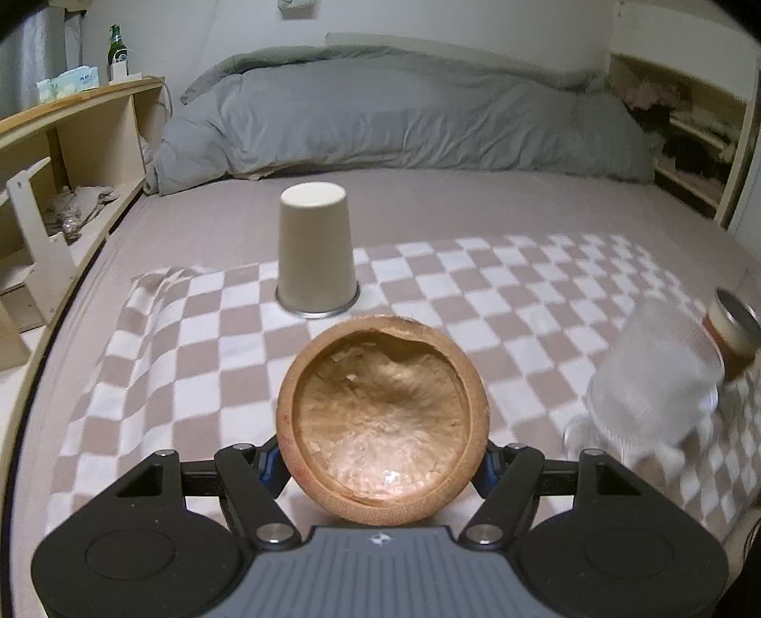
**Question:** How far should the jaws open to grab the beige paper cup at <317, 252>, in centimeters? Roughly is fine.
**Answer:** ~7 centimeters

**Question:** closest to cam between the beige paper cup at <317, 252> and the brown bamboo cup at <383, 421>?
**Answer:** The brown bamboo cup

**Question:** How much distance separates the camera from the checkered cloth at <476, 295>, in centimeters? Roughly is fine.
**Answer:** ~36 centimeters

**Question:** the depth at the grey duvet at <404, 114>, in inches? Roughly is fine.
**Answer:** ~32 inches

